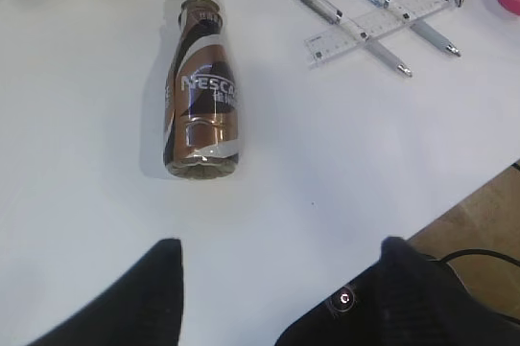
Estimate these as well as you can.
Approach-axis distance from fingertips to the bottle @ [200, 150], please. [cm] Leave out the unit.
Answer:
21.9
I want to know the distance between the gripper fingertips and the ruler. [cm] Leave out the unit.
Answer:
34.5
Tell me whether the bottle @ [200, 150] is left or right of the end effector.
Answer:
left
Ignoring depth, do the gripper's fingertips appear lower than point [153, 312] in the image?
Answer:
no
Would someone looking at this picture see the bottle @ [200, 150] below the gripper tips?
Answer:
no
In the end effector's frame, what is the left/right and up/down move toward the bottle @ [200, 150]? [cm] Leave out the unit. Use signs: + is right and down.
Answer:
(-5.7, 5.3)
